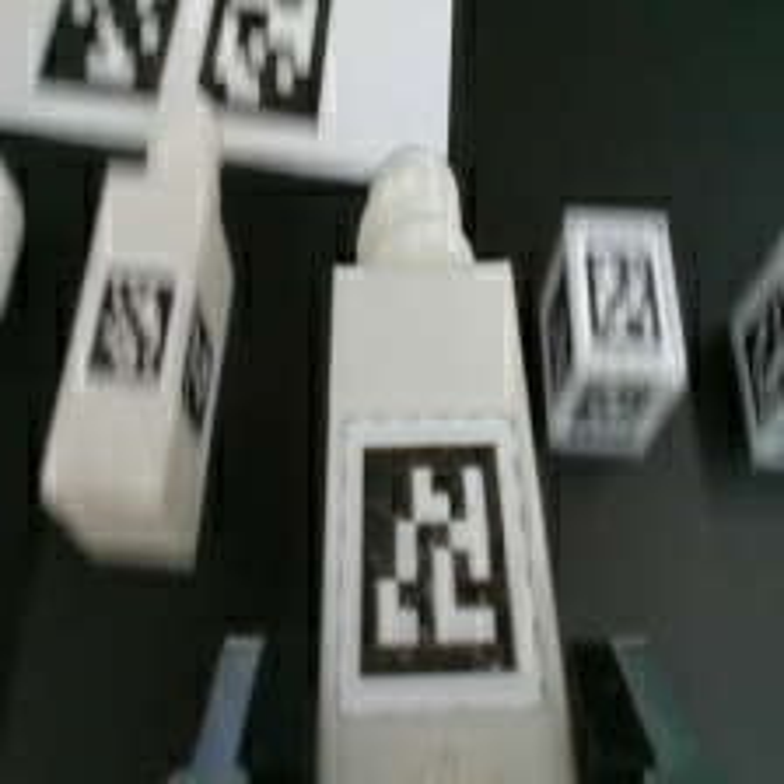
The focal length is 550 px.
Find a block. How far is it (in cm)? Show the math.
Pixel: (614, 351)
Edge pixels: (540, 332), (680, 332)
Span in the image = 680 - 540 = 140 px
Physical span: about 4.1 cm
Distance from the camera = focal length * physical span / span in the image = 550 * 4.1 / 140 = 16.1 cm
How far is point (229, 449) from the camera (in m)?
0.175
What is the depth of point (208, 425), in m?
0.174
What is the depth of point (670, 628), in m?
0.166
